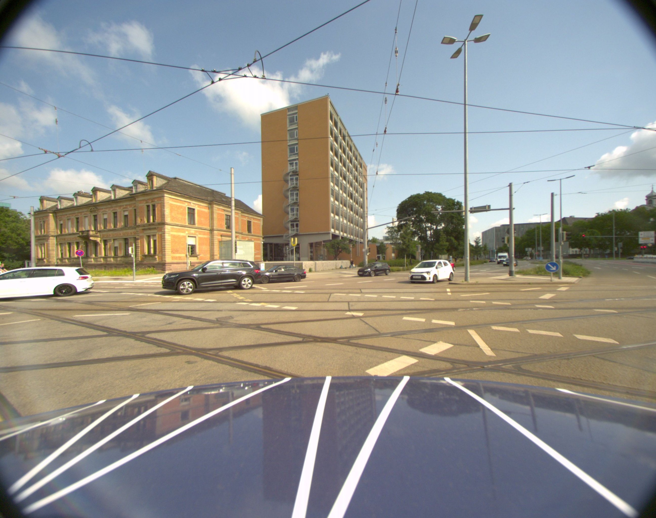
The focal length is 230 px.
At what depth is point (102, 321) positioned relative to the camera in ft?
21.6

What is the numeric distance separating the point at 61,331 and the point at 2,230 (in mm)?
70278

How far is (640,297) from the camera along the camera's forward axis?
8.78 meters

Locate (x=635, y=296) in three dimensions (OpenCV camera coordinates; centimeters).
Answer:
(1209, 137, 909)

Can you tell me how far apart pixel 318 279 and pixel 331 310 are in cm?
1516

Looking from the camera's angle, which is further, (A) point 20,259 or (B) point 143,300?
(A) point 20,259

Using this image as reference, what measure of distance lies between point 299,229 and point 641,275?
48426mm

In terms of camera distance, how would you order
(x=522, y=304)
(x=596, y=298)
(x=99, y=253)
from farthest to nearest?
(x=99, y=253) > (x=596, y=298) > (x=522, y=304)

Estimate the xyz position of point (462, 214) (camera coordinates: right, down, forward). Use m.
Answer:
(31.23, -11.02, 53.90)

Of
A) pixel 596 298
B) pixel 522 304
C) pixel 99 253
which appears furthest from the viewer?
pixel 99 253

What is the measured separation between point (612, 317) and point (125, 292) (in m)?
20.1

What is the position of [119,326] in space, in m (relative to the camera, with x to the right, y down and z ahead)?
(-5.49, 1.69, 6.04)

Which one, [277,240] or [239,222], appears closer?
[239,222]

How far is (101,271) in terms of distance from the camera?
30736mm

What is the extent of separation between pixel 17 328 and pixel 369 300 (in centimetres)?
1005

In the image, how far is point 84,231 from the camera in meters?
35.5

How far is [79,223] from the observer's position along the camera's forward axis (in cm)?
3866

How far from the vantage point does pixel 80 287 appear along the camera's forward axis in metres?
10.9

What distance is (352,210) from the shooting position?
2676 inches

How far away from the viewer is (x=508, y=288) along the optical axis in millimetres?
11370

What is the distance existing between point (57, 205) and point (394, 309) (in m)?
62.9

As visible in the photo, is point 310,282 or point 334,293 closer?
point 334,293

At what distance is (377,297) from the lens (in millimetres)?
9553
